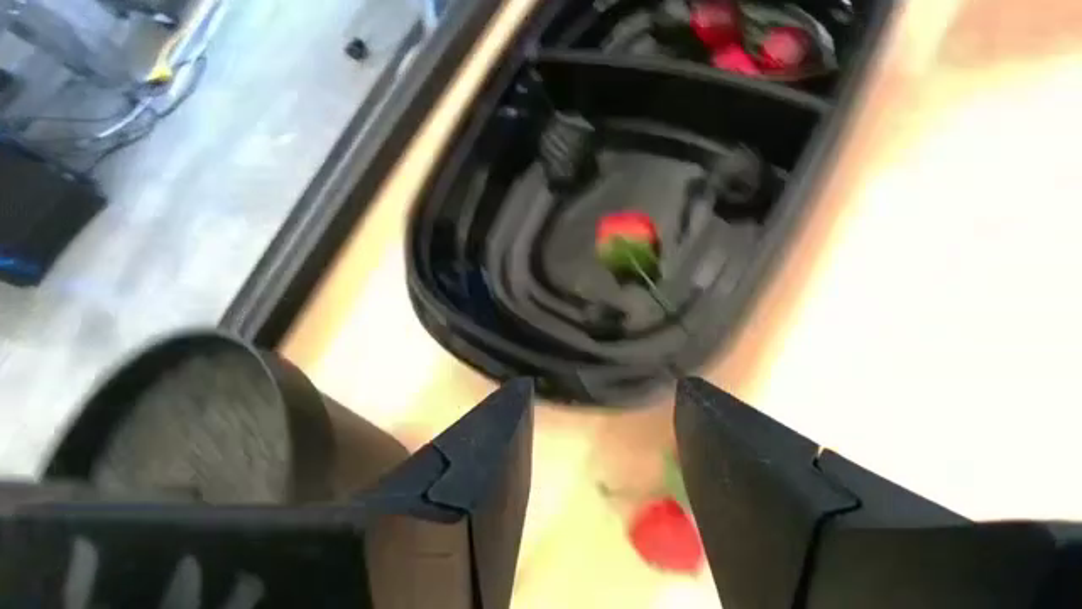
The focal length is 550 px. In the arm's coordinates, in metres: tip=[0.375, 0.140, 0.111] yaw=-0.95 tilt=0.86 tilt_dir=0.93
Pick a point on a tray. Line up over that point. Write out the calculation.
Tray: at (457, 288)
Going straight down, the gripper lands at: (679, 486)
Offset right in the picture ≈ -0.084 m
Offset up in the picture ≈ 0.085 m
Picture right, in the arm's axes = (cos(yaw), sin(yaw)) = (cos(-0.95), sin(-0.95)) = (0.582, -0.813)
Picture up, in the arm's axes = (-sin(yaw), cos(yaw)) = (0.813, 0.582)
Move = offset right · picture right + offset up · picture up = -0.084 · (0.582, -0.813) + 0.085 · (0.813, 0.582) = (0.020, 0.118) m
Goal = tip + move = (0.375, 0.140) + (0.020, 0.118) = (0.395, 0.258) m
Distance to move = √(0.020² + 0.118²) = 0.120 m
Already lined up (within 0.02 m)? 0.120 ≥ 0.02, so no
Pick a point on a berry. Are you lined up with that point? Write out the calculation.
Berry: at (626, 237)
Going straight down, the gripper lands at: (679, 486)
Offset right in the picture ≈ -0.007 m
Offset up in the picture ≈ 0.095 m
Picture right, in the arm's axes = (cos(yaw), sin(yaw)) = (cos(-0.95), sin(-0.95)) = (0.582, -0.813)
Picture up, in the arm's axes = (-sin(yaw), cos(yaw)) = (0.813, 0.582)
Move = offset right · picture right + offset up · picture up = -0.007 · (0.582, -0.813) + 0.095 · (0.813, 0.582) = (0.073, 0.061) m
Goal = tip + move = (0.375, 0.140) + (0.073, 0.061) = (0.448, 0.201) m
Distance to move = √(0.073² + 0.061²) = 0.095 m
Lined up (within 0.02 m)? 0.095 ≥ 0.02, so no
